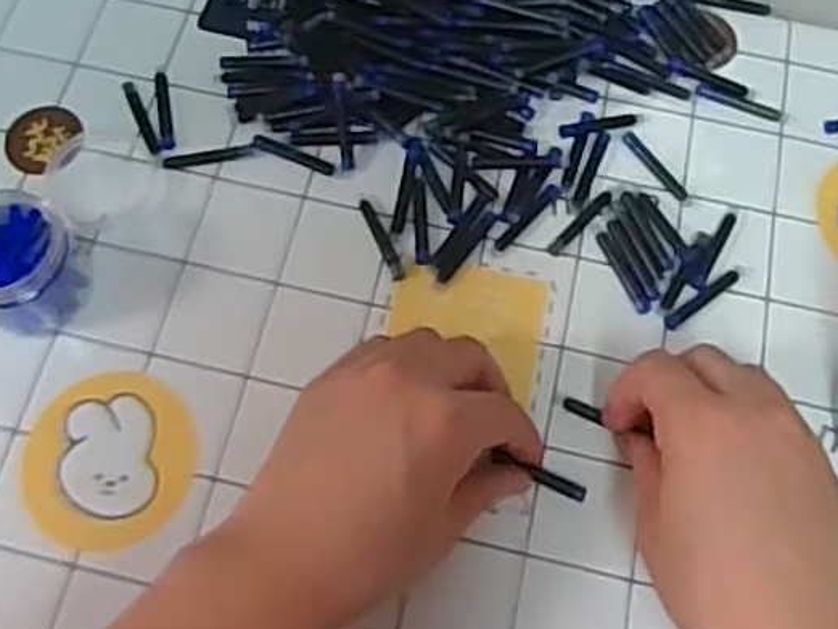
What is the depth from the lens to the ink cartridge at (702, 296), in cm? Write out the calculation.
Opposite edges: (664, 326), (740, 270)
Real size parallel to the image plane ≈ 4.7 cm
Size in the image = √((740 - 664)² + (326 - 270)²) = 94 px
Focal length ≈ 1020 px
Depth = focal length · real size / size in the image = 1020 · 4.7 / 94 = 51.0 cm
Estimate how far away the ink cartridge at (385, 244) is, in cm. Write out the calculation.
Opposite edges: (364, 197), (401, 280)
Real size parallel to the image plane ≈ 4.6 cm
Size in the image = √((401 - 364)² + (280 - 197)²) = 91 px
Depth = focal length · real size / size in the image = 1020 · 4.6 / 91 = 51.6 cm
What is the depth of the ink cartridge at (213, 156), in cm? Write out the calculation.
Opposite edges: (161, 164), (253, 151)
Real size parallel to the image plane ≈ 4.8 cm
Size in the image = √((253 - 161)² + (164 - 151)²) = 93 px
Depth = focal length · real size / size in the image = 1020 · 4.8 / 93 = 52.6 cm
